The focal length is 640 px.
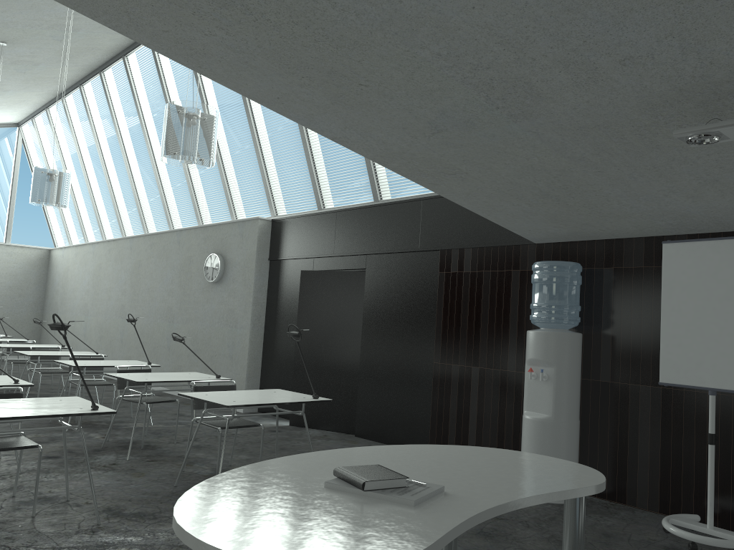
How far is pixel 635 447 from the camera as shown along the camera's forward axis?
4.67m

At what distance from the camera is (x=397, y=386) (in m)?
6.48

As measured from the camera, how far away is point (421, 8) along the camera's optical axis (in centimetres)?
248

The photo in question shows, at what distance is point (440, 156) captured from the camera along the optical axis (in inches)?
153

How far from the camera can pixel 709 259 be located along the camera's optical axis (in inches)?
159

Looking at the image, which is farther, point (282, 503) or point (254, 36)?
point (254, 36)

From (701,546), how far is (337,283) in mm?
4398

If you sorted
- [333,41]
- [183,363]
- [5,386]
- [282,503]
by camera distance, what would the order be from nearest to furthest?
[282,503]
[333,41]
[5,386]
[183,363]

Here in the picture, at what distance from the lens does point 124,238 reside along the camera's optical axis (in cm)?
1148

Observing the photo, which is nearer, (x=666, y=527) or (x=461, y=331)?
(x=666, y=527)

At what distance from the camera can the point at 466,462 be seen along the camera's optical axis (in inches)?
93.6

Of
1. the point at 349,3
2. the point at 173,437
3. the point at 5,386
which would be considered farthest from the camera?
the point at 173,437

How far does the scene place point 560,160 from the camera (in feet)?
12.0

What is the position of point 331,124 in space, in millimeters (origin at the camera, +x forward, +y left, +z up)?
(3691, 206, 876)

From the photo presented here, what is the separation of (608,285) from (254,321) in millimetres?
4717

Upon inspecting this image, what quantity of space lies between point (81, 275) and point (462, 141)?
1131 cm

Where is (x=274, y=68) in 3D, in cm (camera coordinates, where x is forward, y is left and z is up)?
(315, 46, 102)

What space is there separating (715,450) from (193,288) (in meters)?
7.15

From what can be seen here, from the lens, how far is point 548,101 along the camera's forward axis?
3.01 metres

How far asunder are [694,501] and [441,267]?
2.88 meters

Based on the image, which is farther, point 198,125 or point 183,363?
point 183,363

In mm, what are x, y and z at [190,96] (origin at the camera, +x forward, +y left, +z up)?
(9190, 2555, 2586)

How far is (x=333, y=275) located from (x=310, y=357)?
38.8 inches
